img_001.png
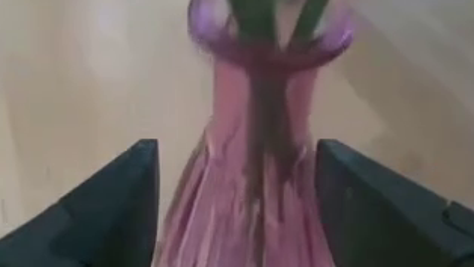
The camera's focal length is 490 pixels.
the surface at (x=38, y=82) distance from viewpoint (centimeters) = 28
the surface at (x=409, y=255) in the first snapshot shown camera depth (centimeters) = 7
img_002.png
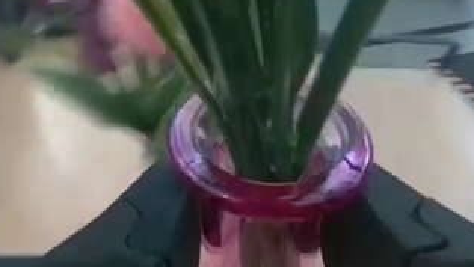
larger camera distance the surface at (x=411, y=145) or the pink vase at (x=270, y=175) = surface at (x=411, y=145)
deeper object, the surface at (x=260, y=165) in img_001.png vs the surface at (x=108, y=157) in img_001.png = surface at (x=108, y=157) in img_001.png
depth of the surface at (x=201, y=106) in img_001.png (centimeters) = 28
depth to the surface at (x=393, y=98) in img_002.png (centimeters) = 42
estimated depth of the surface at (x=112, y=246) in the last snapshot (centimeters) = 6
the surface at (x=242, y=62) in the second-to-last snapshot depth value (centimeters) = 10
